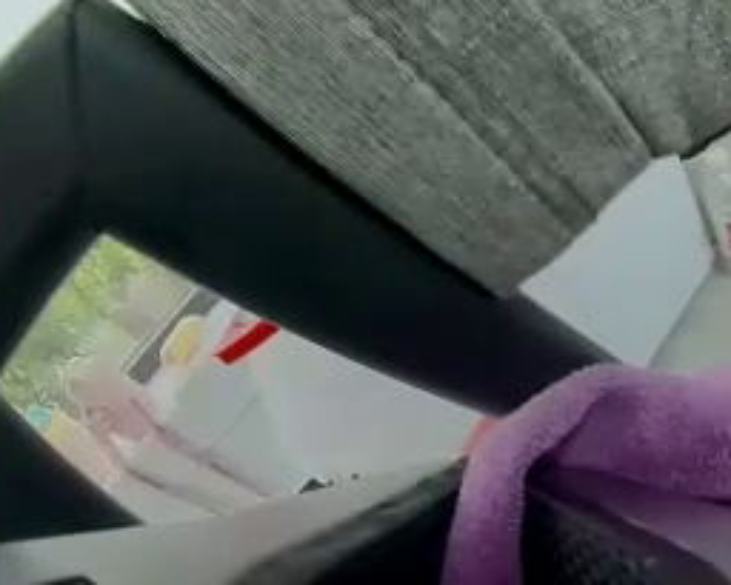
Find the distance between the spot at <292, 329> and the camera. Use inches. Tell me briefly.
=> The spot at <292, 329> has a depth from the camera of 4.1 in.
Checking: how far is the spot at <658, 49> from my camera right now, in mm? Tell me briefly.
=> The camera is separated from the spot at <658, 49> by 69 mm.
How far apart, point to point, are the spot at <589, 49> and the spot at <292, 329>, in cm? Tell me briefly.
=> The 3D distance between the spot at <589, 49> and the spot at <292, 329> comes to 9.1 cm.
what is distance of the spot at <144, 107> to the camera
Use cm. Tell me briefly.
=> The spot at <144, 107> is at a depth of 7.7 cm.
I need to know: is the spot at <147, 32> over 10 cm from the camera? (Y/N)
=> N
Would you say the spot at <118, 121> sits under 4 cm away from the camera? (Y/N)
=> N
